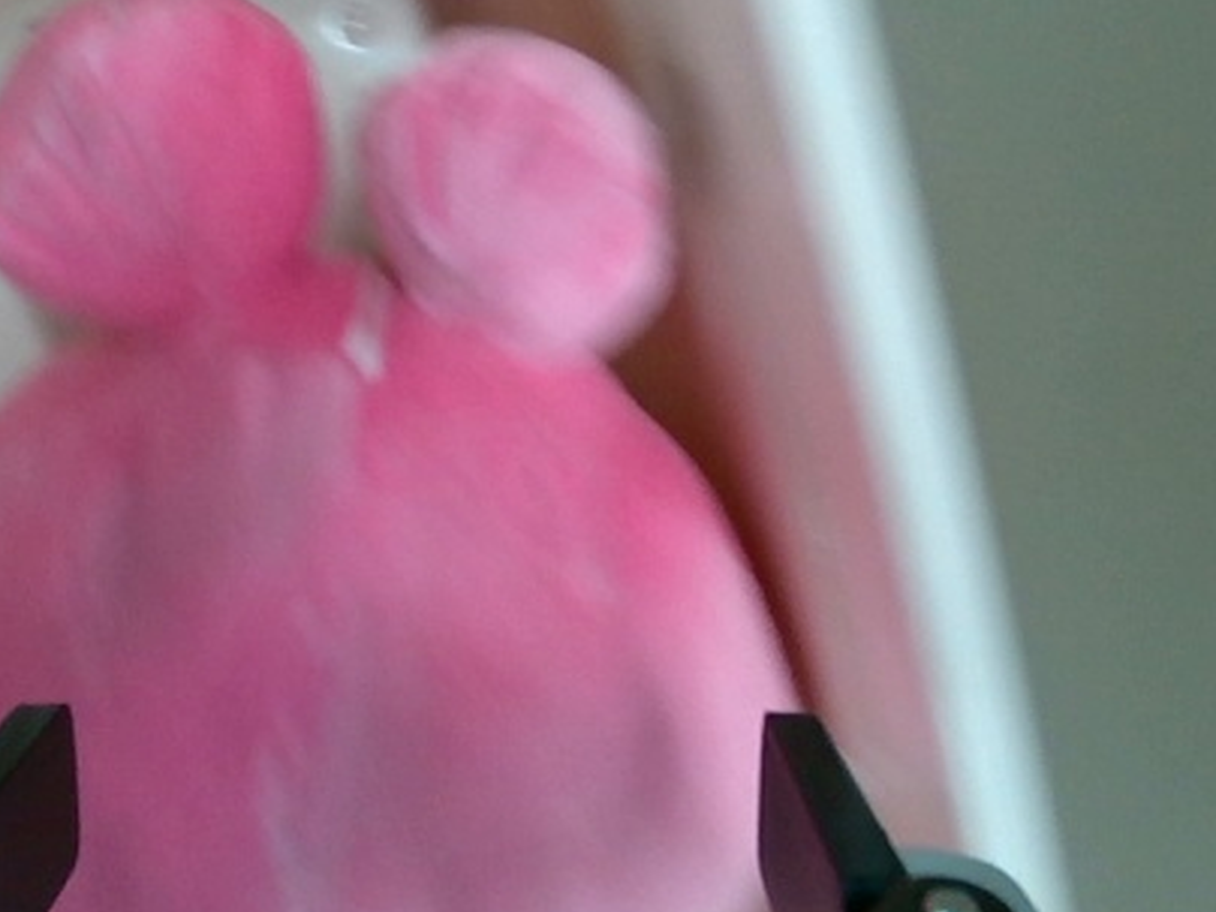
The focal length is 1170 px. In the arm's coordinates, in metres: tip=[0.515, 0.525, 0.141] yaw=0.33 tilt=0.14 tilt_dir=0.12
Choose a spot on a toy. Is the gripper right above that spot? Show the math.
Toy: pixel (395, 621)
Going straight down, the gripper lands at: (418, 673)
Error right in the picture ≈ -0.003 m
Error up in the picture ≈ 0.006 m
Picture right, in the arm's axes = (cos(yaw), sin(yaw)) = (cos(0.33), sin(0.33)) = (0.946, 0.324)
Picture up, in the arm's axes = (-sin(yaw), cos(yaw)) = (-0.324, 0.946)
Move = error right * picture right + error up * picture up = -0.003 * (0.946, 0.324) + 0.006 * (-0.324, 0.946) = (-0.005, 0.005) m
New position = tip + move = (0.515, 0.525) + (-0.005, 0.005) = (0.510, 0.530) m
Length of the move = sqrt((-0.005)^2 + 0.005^2) = 0.007 m
Lined up (within 0.02 m)? 0.007 < 0.02, so yes
